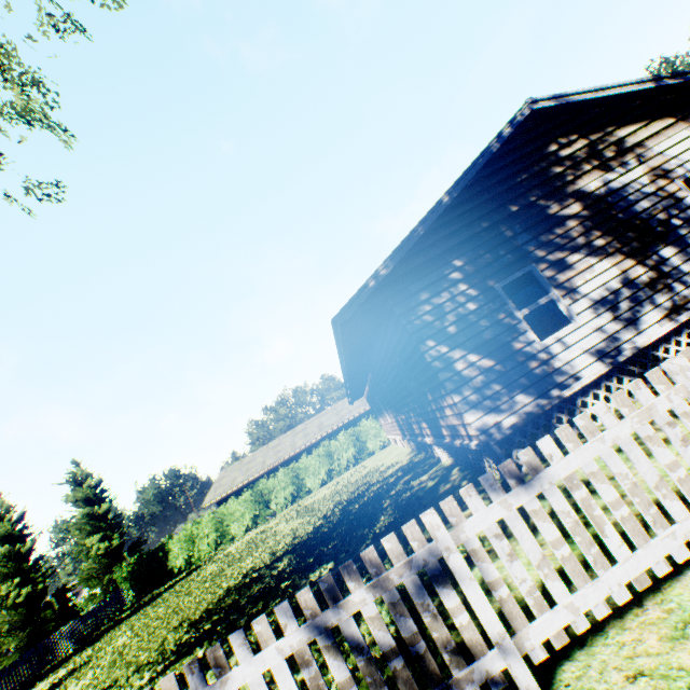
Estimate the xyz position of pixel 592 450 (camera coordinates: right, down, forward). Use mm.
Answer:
(2000, 850, 2789)

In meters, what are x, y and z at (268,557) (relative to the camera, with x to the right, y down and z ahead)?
(-2.69, 7.54, 12.22)

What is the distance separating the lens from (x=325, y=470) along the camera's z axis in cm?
2666

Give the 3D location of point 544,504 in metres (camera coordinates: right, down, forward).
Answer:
(2.91, 2.32, 5.02)

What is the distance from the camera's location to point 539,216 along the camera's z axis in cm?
773

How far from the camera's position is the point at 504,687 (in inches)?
108

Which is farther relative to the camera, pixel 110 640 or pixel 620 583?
pixel 110 640

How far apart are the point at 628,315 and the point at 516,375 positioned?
2710 millimetres

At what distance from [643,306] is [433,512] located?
7.38 metres

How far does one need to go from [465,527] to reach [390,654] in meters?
1.06

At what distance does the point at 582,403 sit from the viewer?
8617mm

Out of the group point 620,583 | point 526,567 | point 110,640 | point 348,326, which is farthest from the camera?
point 110,640

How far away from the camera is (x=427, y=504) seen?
817cm

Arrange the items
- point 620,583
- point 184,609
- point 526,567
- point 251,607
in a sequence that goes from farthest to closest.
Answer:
point 184,609 > point 251,607 > point 526,567 > point 620,583

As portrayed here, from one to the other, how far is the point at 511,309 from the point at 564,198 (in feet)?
10.0

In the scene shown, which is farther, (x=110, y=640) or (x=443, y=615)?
(x=110, y=640)

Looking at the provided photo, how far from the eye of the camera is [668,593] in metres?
2.67

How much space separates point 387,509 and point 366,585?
25.8 ft

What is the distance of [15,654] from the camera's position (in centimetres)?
1898

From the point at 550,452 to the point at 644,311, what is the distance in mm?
6405

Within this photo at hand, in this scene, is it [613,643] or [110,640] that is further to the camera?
[110,640]

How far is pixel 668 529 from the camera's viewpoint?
2.65m

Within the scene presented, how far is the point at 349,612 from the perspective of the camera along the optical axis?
257cm
